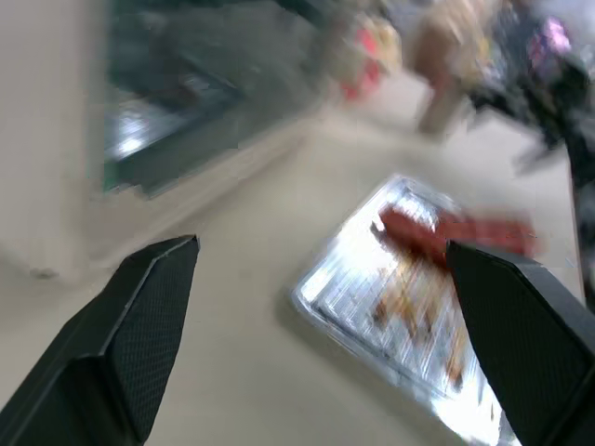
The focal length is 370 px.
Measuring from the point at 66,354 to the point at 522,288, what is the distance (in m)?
0.08

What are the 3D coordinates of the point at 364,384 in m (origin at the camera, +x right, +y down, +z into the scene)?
(0.034, 0.078, 0.179)

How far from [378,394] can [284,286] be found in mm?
74

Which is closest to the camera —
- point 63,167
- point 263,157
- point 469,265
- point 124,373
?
point 124,373

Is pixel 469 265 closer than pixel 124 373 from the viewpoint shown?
No

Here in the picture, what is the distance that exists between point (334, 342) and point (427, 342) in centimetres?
5.9

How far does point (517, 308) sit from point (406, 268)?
0.19m

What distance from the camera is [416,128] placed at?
0.49m

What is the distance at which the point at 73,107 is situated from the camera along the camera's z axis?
11.2 cm

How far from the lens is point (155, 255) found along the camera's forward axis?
0.253 ft

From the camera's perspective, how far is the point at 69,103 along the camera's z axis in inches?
4.37

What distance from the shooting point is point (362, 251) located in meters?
0.26

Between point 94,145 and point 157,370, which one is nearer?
point 157,370

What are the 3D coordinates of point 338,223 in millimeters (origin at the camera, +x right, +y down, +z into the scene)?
(32, -1, 272)

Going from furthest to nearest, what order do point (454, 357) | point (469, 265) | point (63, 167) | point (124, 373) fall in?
point (454, 357) → point (63, 167) → point (469, 265) → point (124, 373)

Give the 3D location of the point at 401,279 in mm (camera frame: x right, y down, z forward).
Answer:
(71, 36, 245)

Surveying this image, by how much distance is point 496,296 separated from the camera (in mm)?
77

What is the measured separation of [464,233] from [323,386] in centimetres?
19.4

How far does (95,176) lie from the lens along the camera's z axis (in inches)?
5.33

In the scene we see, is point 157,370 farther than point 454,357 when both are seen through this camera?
No

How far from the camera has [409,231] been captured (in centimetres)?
28.5

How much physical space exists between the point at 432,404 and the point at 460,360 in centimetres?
3.6

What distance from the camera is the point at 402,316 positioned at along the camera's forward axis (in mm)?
219
